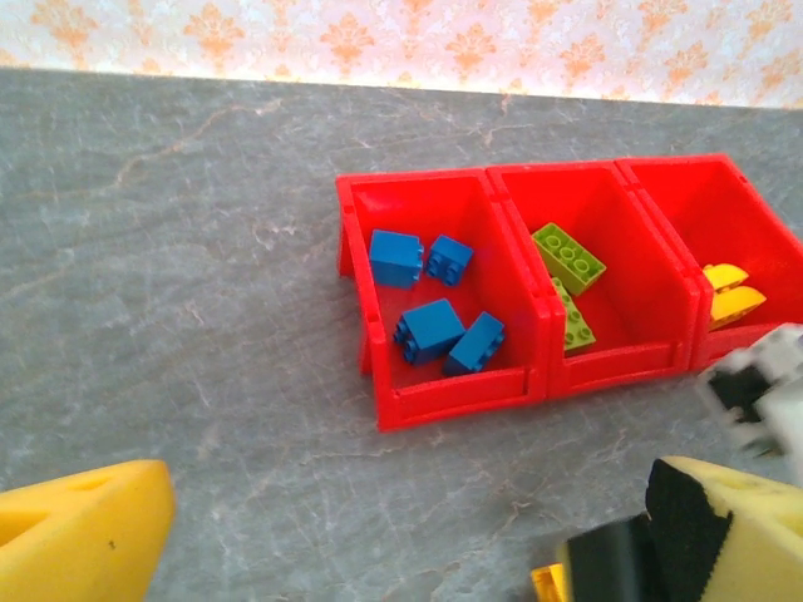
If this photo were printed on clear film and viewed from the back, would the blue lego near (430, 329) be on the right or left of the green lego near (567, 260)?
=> right
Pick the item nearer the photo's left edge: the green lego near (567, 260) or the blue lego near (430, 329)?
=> the blue lego
